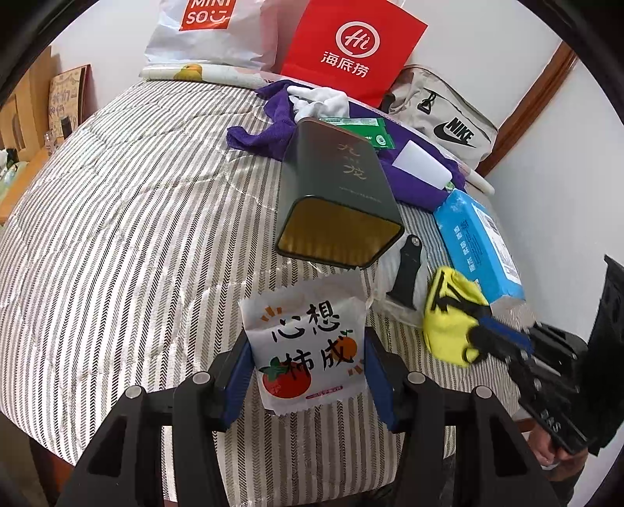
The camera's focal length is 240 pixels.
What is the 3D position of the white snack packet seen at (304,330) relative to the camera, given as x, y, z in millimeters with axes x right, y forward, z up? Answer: -2, 100, -25
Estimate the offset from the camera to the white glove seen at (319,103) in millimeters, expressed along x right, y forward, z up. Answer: 15, 253, 216
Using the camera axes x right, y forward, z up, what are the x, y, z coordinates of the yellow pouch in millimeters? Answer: 124, 172, -26
